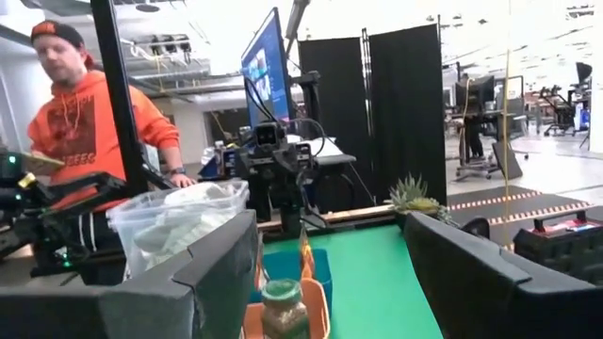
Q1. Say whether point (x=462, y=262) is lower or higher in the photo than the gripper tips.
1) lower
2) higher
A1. 1) lower

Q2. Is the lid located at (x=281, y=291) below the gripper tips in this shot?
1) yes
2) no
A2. 1) yes

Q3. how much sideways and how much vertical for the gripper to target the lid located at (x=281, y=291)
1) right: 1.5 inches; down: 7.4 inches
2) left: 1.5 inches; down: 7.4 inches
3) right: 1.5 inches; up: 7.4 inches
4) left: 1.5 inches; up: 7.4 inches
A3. 2) left: 1.5 inches; down: 7.4 inches

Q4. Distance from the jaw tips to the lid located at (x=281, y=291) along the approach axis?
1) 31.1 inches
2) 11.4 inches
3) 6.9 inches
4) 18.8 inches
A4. 3) 6.9 inches

